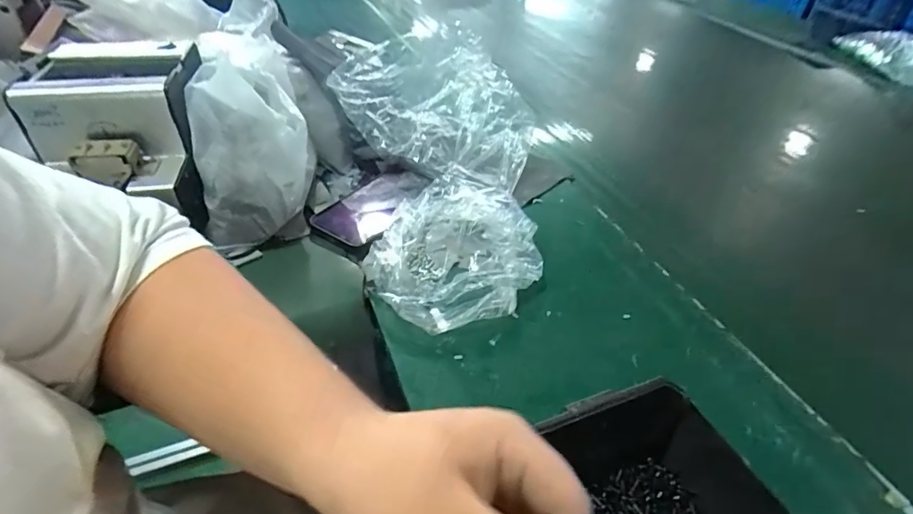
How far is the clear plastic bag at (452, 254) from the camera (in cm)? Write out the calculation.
Opposite edges: (507, 193), (408, 322)
Actual span ≈ 15.2 cm
Apparent span = √((507 − 408)² + (322 − 193)²) = 163 px
Focal length ≈ 490 px
Depth = focal length × actual span ÷ apparent span = 490 × 15.2 ÷ 163 = 45.7 cm
